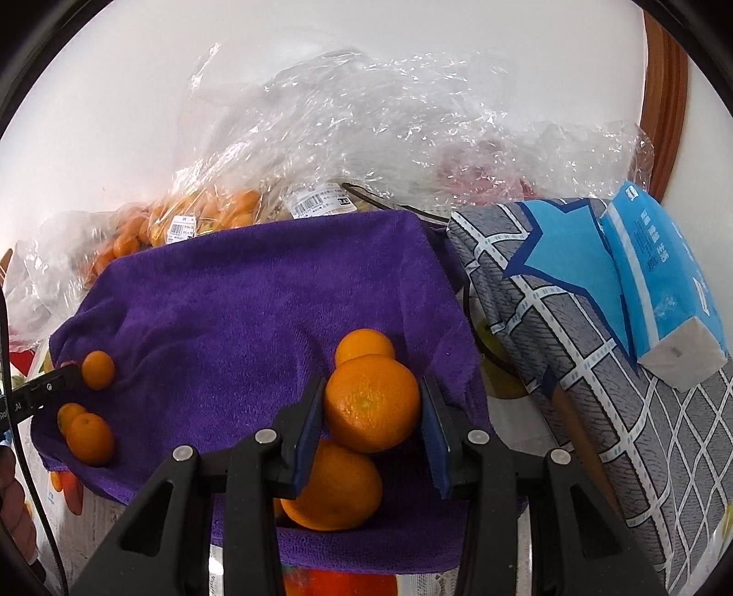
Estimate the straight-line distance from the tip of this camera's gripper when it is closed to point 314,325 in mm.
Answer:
68

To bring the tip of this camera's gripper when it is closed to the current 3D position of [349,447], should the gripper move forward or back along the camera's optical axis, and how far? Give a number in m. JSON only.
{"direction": "back", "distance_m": 0.029}

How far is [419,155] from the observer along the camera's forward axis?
0.248m

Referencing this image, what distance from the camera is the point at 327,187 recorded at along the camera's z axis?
232mm

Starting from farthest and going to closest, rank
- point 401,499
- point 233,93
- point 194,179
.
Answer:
point 194,179 > point 233,93 > point 401,499

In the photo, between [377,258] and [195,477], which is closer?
[195,477]

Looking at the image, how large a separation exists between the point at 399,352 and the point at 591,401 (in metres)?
0.106

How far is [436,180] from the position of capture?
240 mm

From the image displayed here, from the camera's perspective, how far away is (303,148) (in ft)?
0.809

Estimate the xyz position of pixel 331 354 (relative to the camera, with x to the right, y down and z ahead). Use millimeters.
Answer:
(-24, 25, 164)

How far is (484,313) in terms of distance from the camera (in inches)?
7.19

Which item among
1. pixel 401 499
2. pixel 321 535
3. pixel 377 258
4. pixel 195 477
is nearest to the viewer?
pixel 195 477

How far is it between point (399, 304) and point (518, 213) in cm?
10.6

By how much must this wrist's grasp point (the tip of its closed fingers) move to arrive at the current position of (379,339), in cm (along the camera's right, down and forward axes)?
(0.2, -2.3, 1.0)

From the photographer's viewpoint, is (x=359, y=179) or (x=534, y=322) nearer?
(x=534, y=322)

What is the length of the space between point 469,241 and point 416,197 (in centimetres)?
8.9

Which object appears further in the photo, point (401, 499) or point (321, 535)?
point (401, 499)

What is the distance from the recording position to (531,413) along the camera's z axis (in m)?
0.137

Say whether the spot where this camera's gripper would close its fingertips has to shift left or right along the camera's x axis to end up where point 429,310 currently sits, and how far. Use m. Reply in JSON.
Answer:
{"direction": "right", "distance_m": 0.029}

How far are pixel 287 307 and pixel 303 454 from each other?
0.130 m

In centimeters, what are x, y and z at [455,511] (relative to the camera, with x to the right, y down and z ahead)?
(3.3, 7.9, 8.8)

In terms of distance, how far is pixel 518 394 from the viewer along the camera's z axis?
0.478 feet

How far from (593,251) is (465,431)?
18.5 centimetres

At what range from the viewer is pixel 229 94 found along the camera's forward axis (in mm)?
224

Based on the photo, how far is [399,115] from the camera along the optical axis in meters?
0.239

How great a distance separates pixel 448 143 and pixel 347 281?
18.6 centimetres

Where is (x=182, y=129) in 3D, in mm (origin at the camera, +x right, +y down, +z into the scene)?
(-245, -235, 244)
